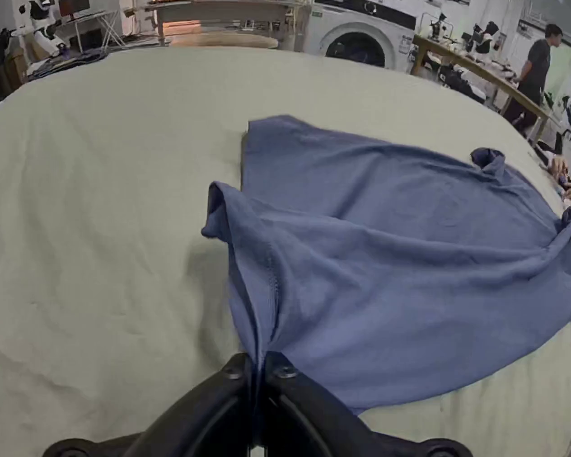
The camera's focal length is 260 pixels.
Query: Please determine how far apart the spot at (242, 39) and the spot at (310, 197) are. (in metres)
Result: 1.680
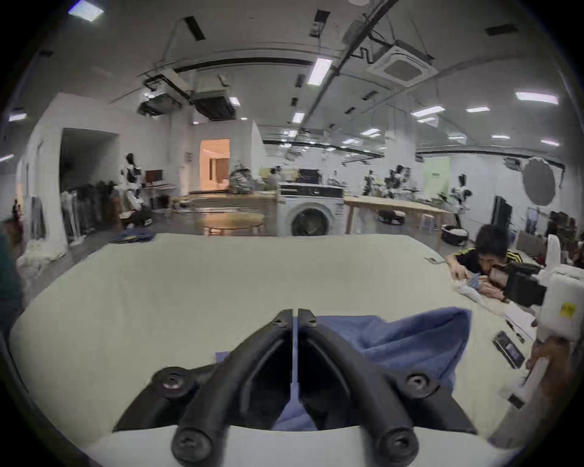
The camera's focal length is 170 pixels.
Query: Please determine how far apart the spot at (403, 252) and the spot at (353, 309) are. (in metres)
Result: 0.720
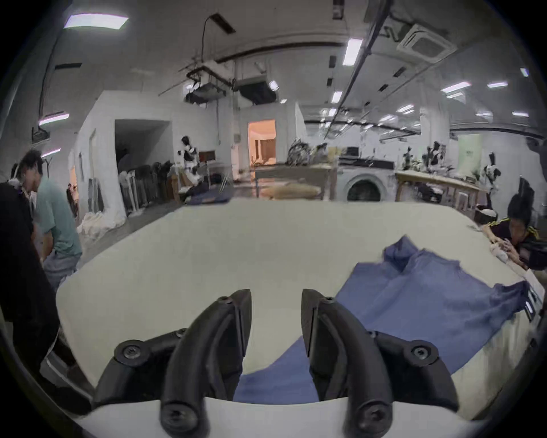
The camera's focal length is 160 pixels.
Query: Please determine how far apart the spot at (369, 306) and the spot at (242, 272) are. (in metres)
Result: 0.304
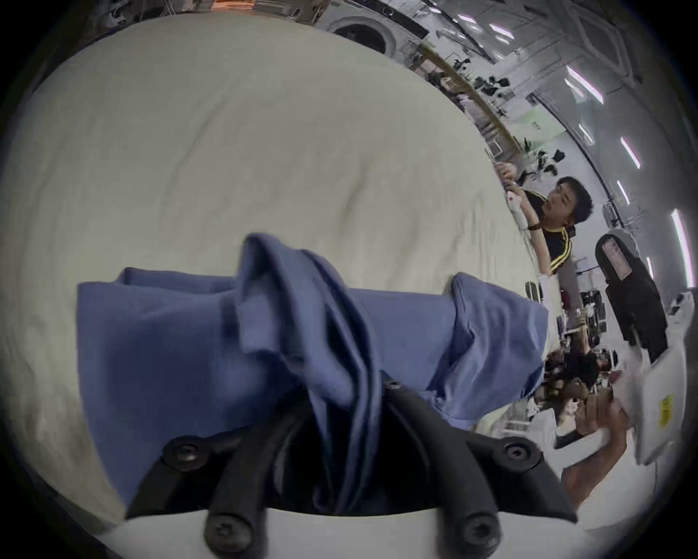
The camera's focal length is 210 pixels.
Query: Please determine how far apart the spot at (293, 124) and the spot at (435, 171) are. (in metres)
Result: 0.205
